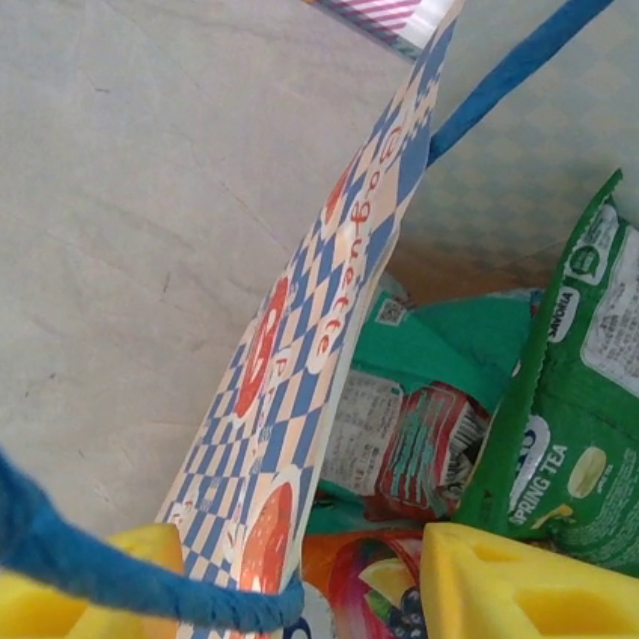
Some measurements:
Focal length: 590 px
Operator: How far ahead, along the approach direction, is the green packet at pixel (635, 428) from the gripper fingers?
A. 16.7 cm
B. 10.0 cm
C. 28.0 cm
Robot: B
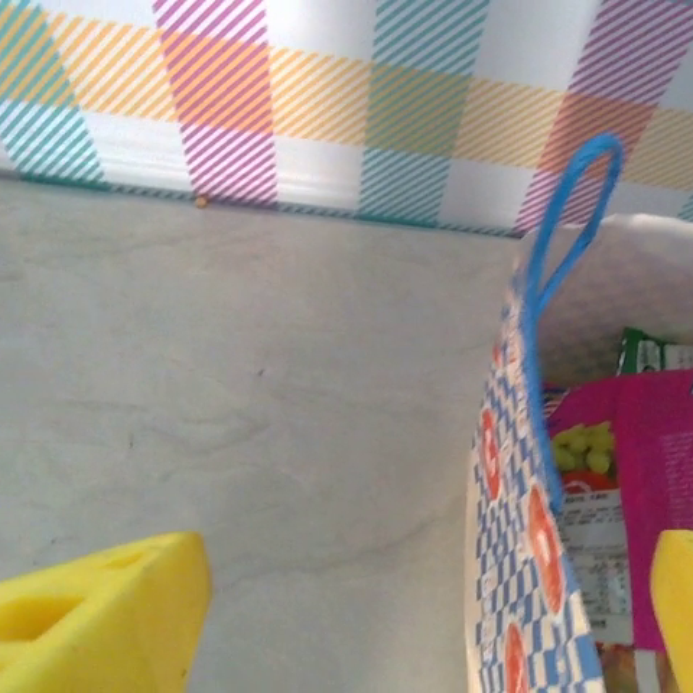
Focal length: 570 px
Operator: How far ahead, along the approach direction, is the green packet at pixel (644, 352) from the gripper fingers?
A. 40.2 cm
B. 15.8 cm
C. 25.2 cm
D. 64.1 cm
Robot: C
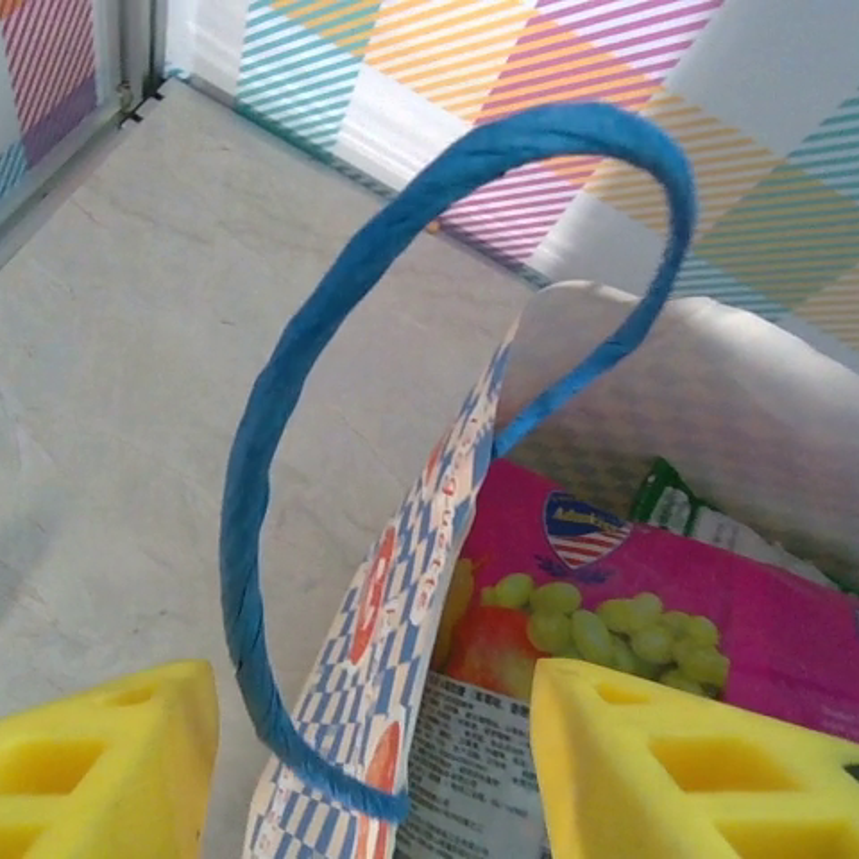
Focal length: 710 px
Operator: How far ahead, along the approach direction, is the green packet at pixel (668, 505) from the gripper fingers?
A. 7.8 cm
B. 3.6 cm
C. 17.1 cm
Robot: C
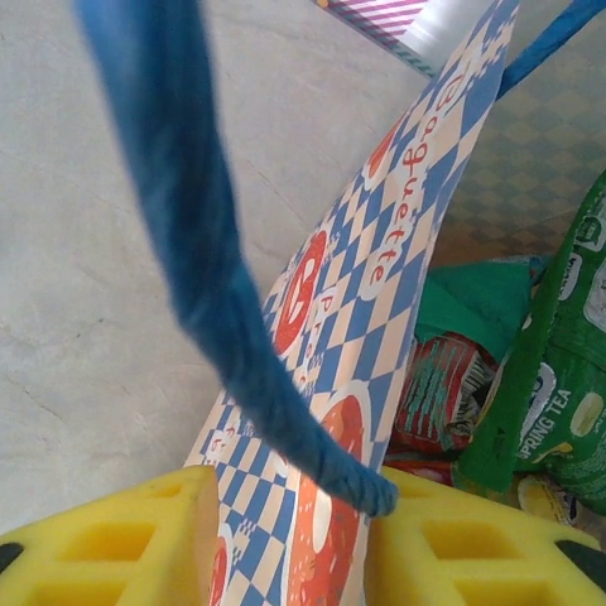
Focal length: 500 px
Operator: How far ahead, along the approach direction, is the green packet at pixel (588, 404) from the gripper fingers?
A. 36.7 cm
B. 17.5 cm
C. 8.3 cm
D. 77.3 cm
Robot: C
